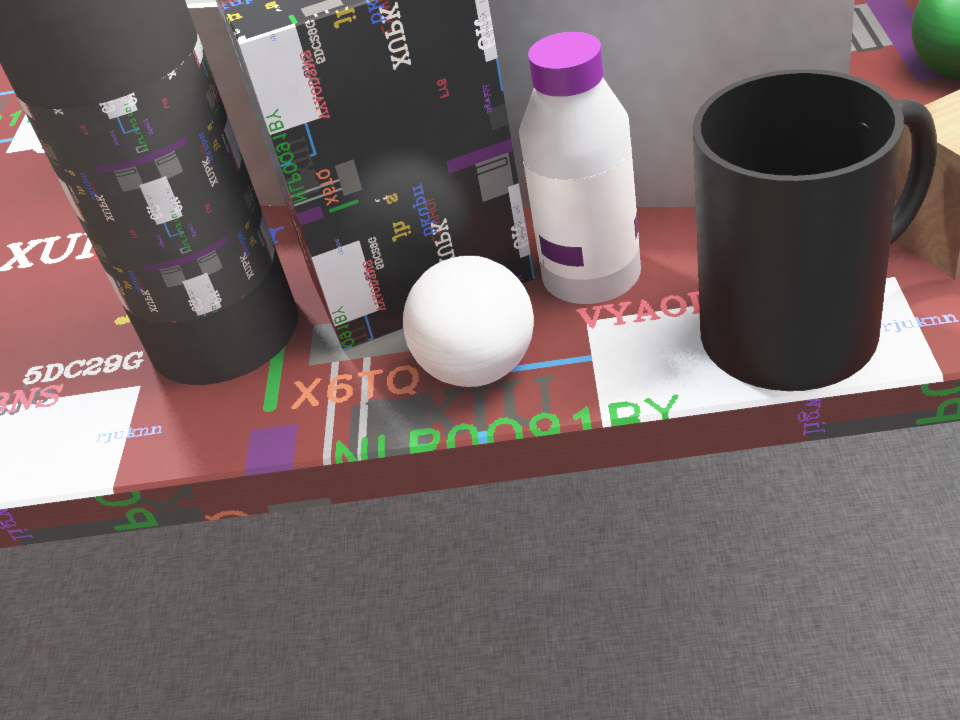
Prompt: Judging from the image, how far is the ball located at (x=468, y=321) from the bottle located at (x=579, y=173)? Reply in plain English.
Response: My estimate is 0.081m.

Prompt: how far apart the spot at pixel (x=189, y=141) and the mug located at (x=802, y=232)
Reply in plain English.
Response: About 0.243m.

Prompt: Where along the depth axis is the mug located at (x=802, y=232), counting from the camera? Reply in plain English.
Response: Roughly 0.404m from the viewpoint.

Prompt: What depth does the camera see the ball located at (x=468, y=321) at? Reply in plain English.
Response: Approximately 0.454m.

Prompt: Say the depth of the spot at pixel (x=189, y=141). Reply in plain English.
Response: Approximately 0.449m.

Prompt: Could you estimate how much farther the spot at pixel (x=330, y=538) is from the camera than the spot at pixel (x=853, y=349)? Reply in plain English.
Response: Something like 1.083m.

